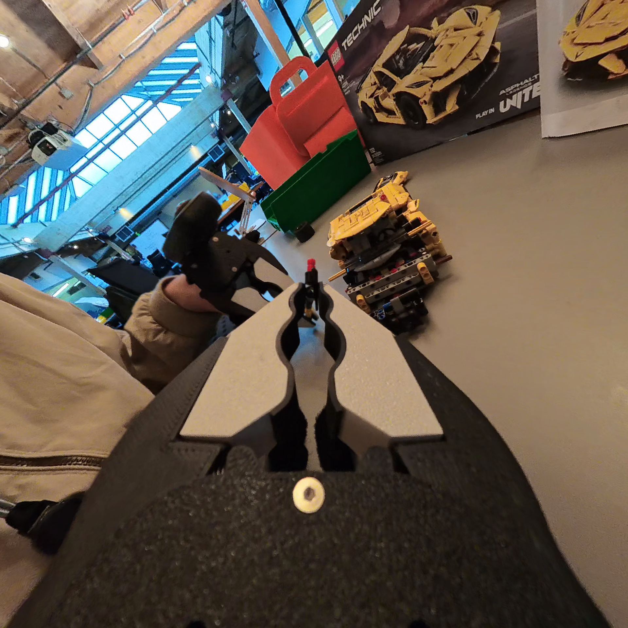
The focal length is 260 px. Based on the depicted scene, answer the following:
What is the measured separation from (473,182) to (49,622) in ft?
1.468

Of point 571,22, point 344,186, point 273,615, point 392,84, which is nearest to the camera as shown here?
point 273,615

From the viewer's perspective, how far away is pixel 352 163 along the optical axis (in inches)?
25.98

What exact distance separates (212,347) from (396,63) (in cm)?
61.8

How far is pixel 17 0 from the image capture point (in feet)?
8.753

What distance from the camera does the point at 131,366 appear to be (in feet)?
1.277

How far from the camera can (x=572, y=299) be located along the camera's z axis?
16.9cm

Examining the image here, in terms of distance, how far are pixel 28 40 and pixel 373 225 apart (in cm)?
530.2

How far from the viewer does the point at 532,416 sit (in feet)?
0.462

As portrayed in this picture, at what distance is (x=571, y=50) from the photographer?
0.825ft

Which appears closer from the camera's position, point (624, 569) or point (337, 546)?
point (337, 546)

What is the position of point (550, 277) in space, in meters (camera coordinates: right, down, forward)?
(0.169, -0.026, 0.189)

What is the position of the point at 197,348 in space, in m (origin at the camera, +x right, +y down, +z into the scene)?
(-0.179, 0.054, 0.407)

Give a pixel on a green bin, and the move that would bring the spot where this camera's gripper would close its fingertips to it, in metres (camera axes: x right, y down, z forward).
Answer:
(319, 193), offset (0.015, -0.288, 0.512)

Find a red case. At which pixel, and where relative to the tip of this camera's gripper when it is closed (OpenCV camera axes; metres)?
(299, 119), offset (-0.043, -0.558, 0.623)

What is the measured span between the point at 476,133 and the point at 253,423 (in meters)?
0.587

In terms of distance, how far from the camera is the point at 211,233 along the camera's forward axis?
24.4 centimetres

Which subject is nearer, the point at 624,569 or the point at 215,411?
the point at 215,411

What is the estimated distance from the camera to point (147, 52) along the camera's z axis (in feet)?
12.909
